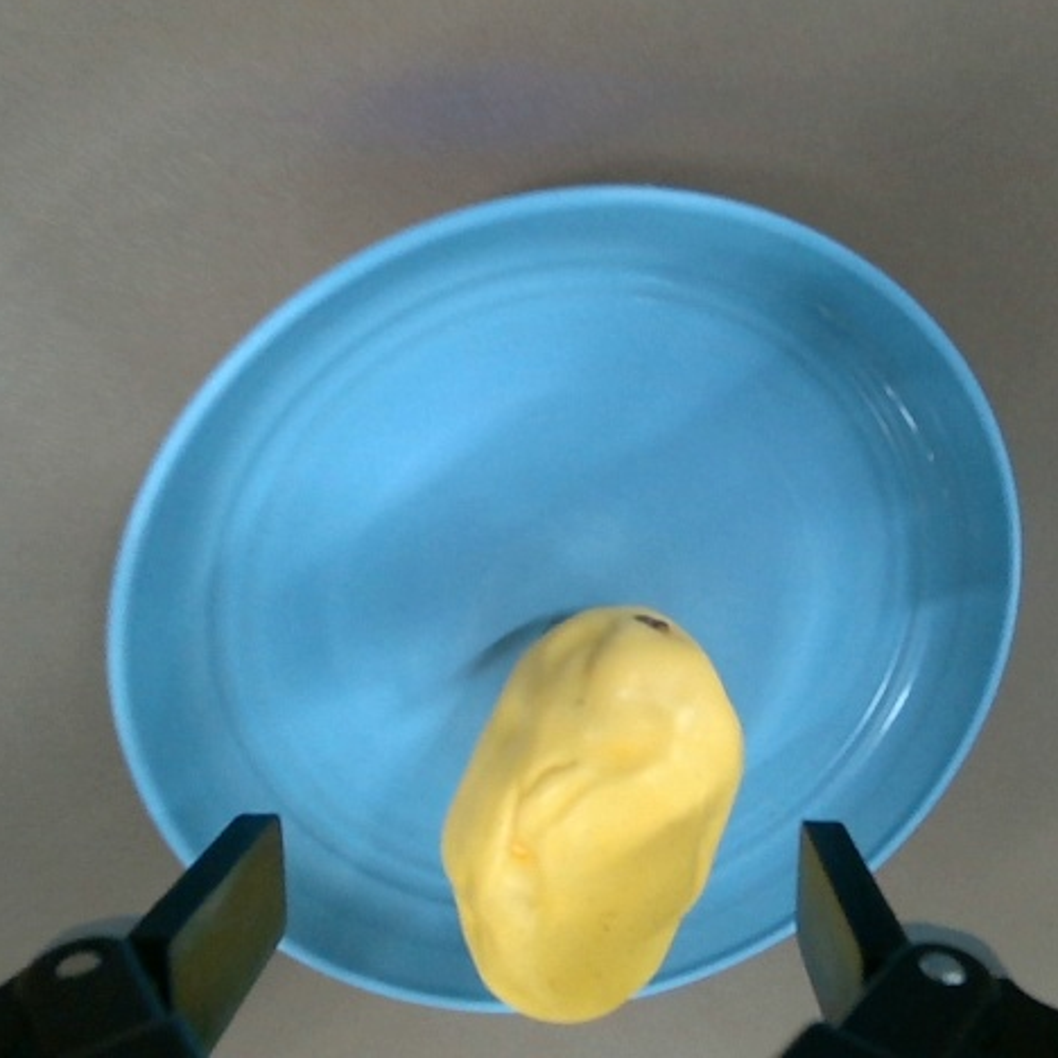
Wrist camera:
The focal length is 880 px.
**Question:** Would a ruler show the potato at column 591, row 824 as wider than 7 cm? True or false?
**Answer:** false

**Question:** Guess the length of the potato at column 591, row 824. Answer in cm. No need to be exact.
**Answer:** 9

